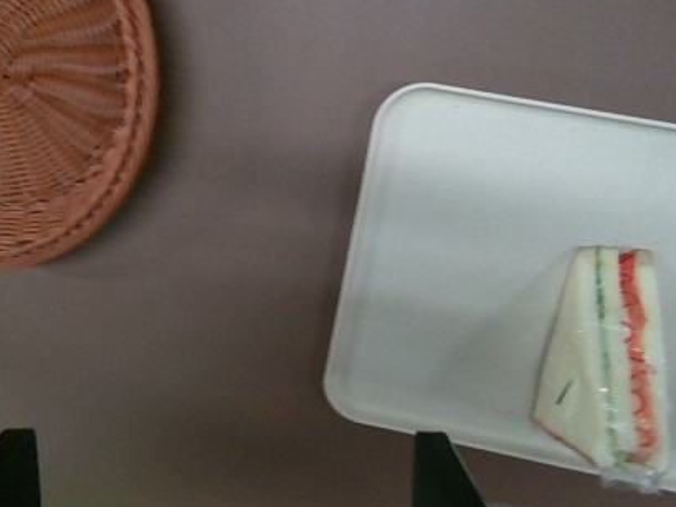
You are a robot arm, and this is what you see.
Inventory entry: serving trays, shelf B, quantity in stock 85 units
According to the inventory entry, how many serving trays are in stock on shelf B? There are 85 units of serving trays in stock on shelf B.
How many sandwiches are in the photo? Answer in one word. One
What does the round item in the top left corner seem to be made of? Woven wicker
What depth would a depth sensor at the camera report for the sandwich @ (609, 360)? Depth: 0.424 m.
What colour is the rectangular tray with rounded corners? White
